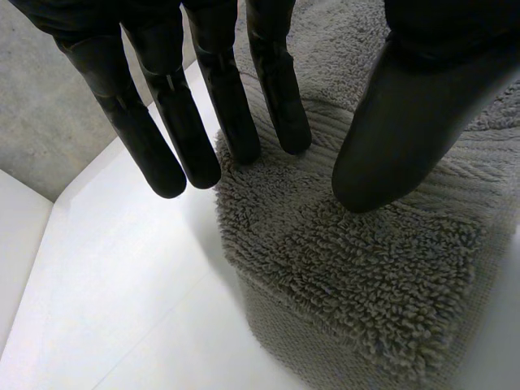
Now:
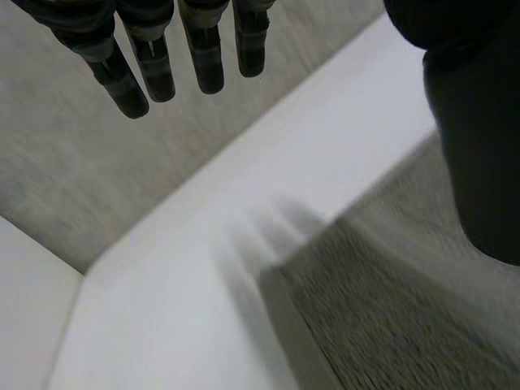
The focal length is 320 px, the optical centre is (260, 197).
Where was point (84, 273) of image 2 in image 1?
[54, 201]
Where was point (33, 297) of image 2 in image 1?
[7, 212]
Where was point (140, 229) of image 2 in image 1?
[102, 156]
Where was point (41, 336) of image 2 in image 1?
[19, 239]
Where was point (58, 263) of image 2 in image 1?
[27, 190]
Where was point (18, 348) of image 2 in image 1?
out of view
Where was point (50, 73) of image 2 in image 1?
out of view
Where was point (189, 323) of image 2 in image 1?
[141, 189]
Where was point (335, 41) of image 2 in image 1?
out of view
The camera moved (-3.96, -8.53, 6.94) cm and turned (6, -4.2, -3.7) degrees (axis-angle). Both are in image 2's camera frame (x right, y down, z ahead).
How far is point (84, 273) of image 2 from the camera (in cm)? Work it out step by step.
In image 1: (54, 201)
Lens distortion: small
Corrected for the turn = (54, 201) rotated by (-6, 4.2, 3.7) degrees = (84, 222)
Parallax in y = 222 - 273 = -51 px
Pixels from centre = 222 - 197 = 25 px
Depth = (focal length * move down - pixels from centre * move ahead) / parallax = (320 * (-8.53) - 25 * 6.94) / (-51) = (-2729.6 - 173.5) / (-51) = -2903.1 / (-51) = 56.9 cm
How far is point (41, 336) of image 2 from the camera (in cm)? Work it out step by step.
In image 1: (19, 239)
Lens distortion: small
Corrected for the turn = (19, 239) rotated by (-6, 4.2, 3.7) degrees = (47, 256)
Parallax in y = 256 - 336 = -80 px
Pixels from centre = 256 - 197 = 59 px
Depth = (focal length * move down - pixels from centre * move ahead) / parallax = (320 * (-8.53) - 59 * 6.94) / (-80) = (-2729.6 - 409.46) / (-80) = -3139.06 / (-80) = 39.2 cm
